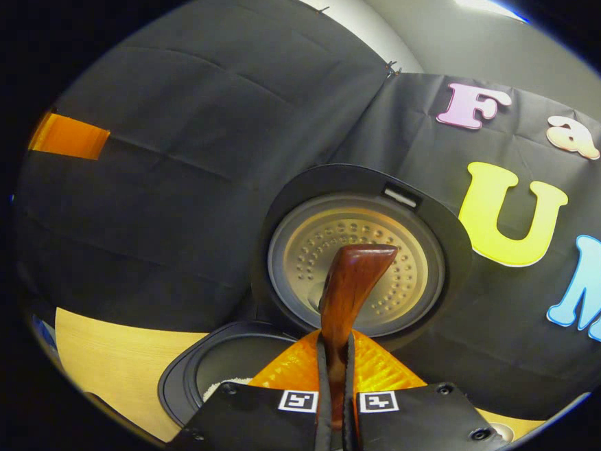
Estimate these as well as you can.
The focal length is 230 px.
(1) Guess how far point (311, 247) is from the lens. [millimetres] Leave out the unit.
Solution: 224
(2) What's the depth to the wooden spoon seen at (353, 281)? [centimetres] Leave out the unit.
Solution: 9.9
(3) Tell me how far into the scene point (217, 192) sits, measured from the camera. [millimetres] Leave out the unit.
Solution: 772
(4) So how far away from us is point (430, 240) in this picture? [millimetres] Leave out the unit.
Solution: 172
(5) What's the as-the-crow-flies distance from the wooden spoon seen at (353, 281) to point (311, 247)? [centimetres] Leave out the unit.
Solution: 12.6
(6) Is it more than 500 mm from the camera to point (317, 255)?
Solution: no
